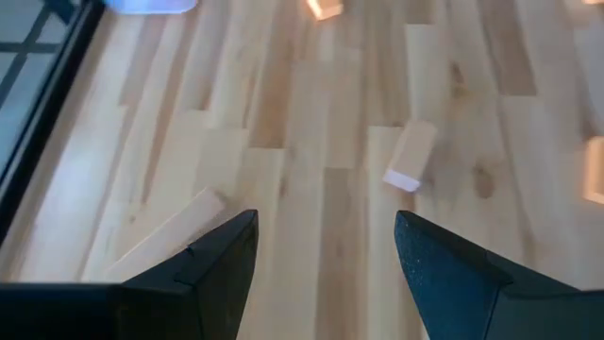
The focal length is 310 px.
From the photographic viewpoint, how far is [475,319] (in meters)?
0.067

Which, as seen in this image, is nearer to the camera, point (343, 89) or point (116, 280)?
point (116, 280)

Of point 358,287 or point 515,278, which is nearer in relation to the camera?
point 515,278

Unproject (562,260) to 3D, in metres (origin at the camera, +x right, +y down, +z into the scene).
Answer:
(0.222, 0.075, 0.260)

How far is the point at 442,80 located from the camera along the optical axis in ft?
1.104

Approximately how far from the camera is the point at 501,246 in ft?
0.879

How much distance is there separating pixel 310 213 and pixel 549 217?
0.216m

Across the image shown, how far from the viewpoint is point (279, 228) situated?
0.290m

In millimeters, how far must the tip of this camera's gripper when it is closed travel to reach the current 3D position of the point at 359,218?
184

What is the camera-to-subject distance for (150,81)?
369 millimetres

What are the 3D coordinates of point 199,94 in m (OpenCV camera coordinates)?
(-0.122, -0.091, 0.356)

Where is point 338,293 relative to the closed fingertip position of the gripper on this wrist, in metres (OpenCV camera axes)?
(0.020, 0.085, 0.156)

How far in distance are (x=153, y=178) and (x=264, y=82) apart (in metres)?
0.162

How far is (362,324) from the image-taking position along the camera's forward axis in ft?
0.835

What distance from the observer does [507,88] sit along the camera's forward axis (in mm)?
326

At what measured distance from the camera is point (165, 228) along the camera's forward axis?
29.9 centimetres

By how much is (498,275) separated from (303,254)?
22.6 centimetres

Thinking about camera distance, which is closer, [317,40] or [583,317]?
[583,317]

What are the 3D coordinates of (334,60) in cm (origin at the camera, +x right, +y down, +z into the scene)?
(3.6, -13.2, 35.9)

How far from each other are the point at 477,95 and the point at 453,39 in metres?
0.081

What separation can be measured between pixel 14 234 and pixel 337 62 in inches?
15.32

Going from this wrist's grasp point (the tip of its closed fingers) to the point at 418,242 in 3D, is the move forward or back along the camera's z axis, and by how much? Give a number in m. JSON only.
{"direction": "back", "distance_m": 0.020}

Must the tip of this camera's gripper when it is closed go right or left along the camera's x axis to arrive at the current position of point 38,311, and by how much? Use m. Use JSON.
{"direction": "left", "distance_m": 0.041}

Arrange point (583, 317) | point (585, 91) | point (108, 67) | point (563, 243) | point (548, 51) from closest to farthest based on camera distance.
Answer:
point (583, 317) → point (563, 243) → point (585, 91) → point (548, 51) → point (108, 67)

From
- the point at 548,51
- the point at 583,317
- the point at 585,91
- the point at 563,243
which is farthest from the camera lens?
the point at 548,51

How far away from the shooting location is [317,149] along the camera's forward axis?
31.8 centimetres

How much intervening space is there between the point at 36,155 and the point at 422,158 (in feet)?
1.357
